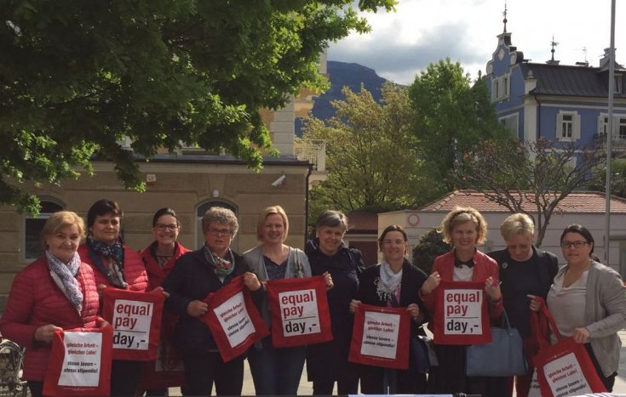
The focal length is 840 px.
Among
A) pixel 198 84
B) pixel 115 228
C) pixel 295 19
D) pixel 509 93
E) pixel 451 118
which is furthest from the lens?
pixel 509 93

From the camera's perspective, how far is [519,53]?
63.9 metres

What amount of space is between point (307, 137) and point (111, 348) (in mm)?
47054

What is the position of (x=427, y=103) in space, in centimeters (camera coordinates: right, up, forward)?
(726, 606, 5322)

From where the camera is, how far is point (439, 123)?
171ft

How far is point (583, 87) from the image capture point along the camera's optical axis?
61344 mm

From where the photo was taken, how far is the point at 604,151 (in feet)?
164

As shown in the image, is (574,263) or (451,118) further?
(451,118)

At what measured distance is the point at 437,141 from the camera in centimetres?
5166

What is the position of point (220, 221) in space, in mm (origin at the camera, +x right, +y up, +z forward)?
(-725, -180, 6539)

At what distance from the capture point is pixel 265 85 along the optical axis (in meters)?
10.1

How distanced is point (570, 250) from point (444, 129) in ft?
150

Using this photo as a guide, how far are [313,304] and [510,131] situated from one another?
5060 cm

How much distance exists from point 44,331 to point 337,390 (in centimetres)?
285

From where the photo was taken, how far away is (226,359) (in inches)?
258

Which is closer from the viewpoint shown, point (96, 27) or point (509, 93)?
point (96, 27)

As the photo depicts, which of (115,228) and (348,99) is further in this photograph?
(348,99)

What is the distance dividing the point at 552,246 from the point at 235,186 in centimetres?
1994

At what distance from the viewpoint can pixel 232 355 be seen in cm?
657

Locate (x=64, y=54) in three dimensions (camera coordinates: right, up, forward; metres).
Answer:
(-2.12, 1.23, 7.14)

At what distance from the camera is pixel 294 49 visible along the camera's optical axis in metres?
10.8

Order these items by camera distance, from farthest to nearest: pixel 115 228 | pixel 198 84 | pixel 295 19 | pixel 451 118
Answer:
pixel 451 118 > pixel 295 19 > pixel 198 84 > pixel 115 228

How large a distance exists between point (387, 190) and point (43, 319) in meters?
47.2
